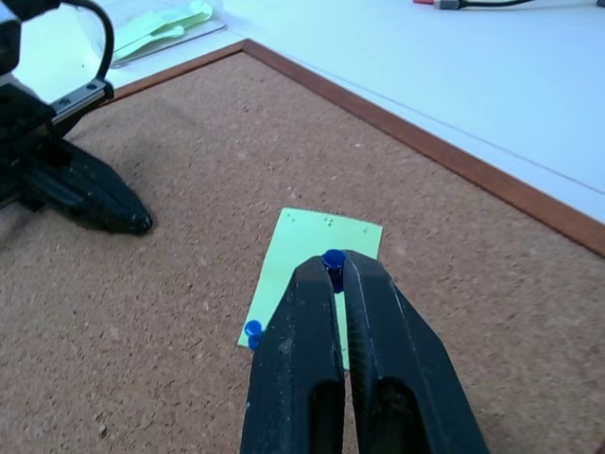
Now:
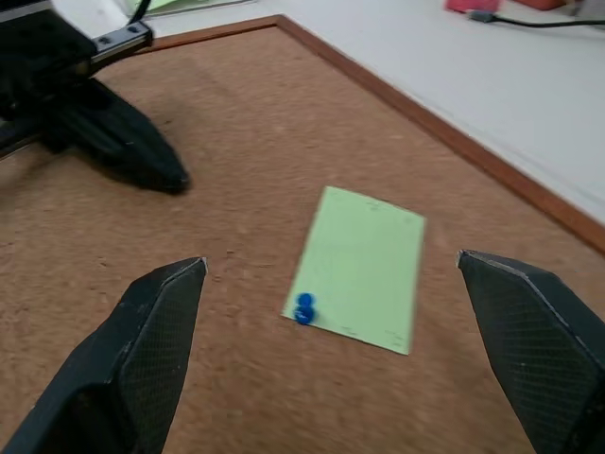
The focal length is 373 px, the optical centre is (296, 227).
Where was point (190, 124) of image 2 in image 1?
[158, 163]
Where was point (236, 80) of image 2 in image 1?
[203, 113]
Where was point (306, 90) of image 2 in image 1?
[270, 111]
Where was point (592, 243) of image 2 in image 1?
[560, 229]
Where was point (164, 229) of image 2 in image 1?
[130, 271]
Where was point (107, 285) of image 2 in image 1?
[76, 332]
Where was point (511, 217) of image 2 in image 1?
[475, 212]
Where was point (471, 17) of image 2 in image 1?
[440, 7]
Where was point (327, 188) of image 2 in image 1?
[283, 210]
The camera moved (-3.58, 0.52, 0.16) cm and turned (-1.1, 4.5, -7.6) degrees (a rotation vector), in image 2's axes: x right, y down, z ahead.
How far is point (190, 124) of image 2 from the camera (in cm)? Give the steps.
In image 1: (158, 163)
Lens distortion: small
Corrected for the turn = (158, 163) rotated by (1.1, -4.5, 7.6) degrees = (134, 133)
Shift in x = 134 − 190 = -56 px
Pixels from centre = 134 − 296 = -162 px
Depth = (focal length × move right − pixels from centre × move ahead) ÷ shift = (373 × (-3.58) − (-162) × 0.16) ÷ (-56) = (-1335.34 − (-25.92)) ÷ (-56) = -1309.42 ÷ (-56) = 23.4 cm
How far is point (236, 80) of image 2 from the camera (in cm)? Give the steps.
In image 1: (203, 113)
Lens distortion: small
Corrected for the turn = (203, 113) rotated by (1.1, -4.5, 7.6) degrees = (188, 89)
Shift in x = 188 − 236 = -48 px
Pixels from centre = 188 − 296 = -108 px
Depth = (focal length × move right − pixels from centre × move ahead) ÷ shift = (373 × (-3.58) − (-108) × 0.16) ÷ (-48) = (-1335.34 − (-17.28)) ÷ (-48) = -1318.06 ÷ (-48) = 27.5 cm
